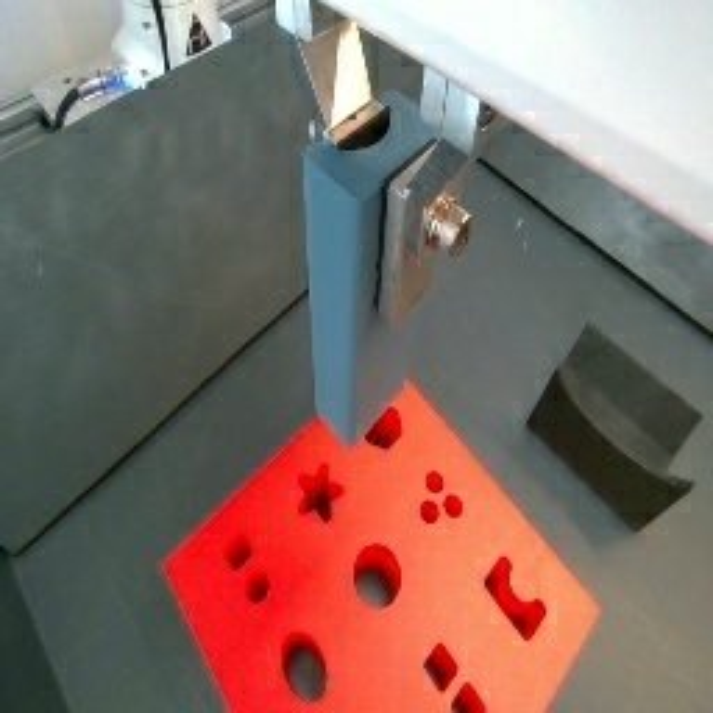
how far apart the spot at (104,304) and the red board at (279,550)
0.228m
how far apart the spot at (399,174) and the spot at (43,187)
0.360m
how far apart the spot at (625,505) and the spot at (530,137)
0.372m
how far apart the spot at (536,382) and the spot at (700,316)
0.216m
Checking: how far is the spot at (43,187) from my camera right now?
0.355m
